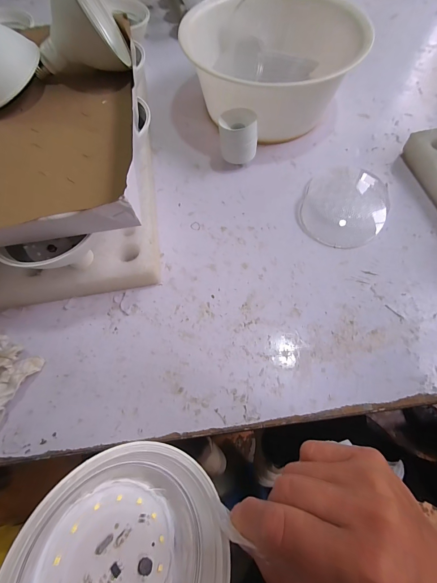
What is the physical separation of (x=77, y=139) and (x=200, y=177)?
193mm

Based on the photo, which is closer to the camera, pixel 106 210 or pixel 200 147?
pixel 106 210

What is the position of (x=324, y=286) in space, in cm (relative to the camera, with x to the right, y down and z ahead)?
(14.1, -0.7, 37.1)

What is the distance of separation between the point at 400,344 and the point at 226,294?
0.715ft

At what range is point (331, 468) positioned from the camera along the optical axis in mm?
158

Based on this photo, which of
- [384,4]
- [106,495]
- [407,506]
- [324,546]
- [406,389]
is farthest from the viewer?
[384,4]

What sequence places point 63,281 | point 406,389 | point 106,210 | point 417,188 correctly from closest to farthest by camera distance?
point 106,210
point 406,389
point 63,281
point 417,188

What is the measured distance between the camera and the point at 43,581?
140mm

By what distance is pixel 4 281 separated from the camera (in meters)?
0.353

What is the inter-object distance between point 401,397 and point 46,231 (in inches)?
15.54

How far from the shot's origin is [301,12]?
48.6cm

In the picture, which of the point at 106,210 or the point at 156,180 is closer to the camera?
the point at 106,210

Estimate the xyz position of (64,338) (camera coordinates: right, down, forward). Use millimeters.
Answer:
(-194, 60, 354)

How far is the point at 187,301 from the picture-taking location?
14.54 inches

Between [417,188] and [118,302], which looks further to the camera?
[417,188]

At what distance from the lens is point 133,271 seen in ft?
1.131

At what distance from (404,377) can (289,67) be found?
523mm

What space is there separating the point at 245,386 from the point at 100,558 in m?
0.196

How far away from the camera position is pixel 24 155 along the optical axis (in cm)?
32.0

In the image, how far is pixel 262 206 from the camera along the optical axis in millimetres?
430

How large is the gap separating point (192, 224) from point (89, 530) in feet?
1.162

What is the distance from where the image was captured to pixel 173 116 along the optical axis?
523 mm

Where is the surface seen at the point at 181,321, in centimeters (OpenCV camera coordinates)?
(-4.8, 3.9, 35.8)
